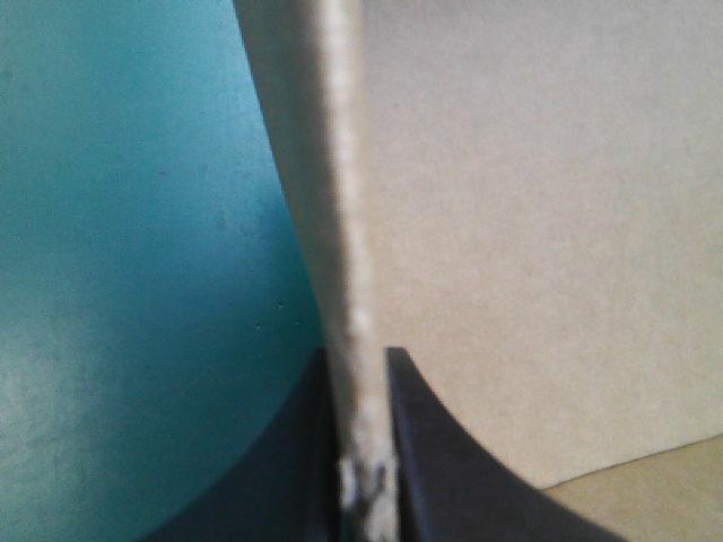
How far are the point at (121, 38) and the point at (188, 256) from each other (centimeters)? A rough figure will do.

Approximately 10 centimeters.

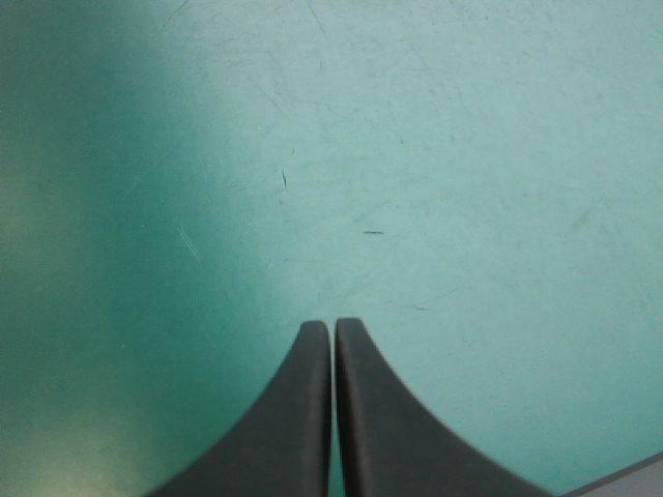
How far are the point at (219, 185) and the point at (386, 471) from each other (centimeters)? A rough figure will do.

Approximately 20 centimeters.

